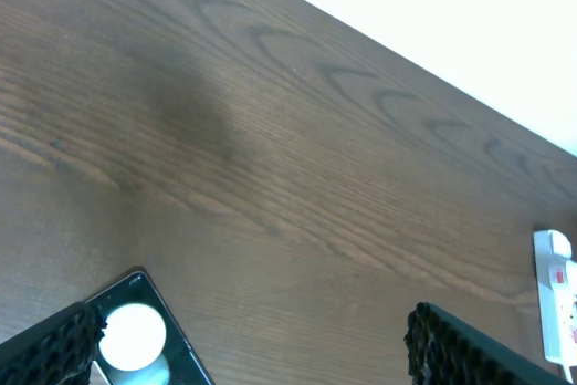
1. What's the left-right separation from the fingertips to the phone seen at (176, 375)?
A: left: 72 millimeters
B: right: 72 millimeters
A: left: 72 millimeters
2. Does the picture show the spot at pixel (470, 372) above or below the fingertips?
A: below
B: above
A: below
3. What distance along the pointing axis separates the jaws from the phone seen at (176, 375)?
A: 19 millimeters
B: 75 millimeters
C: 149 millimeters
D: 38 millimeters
C: 149 millimeters
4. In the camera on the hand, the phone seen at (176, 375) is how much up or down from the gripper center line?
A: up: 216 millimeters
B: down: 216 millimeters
B: down: 216 millimeters
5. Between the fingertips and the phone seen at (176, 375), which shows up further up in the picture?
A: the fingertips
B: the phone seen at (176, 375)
A: the fingertips
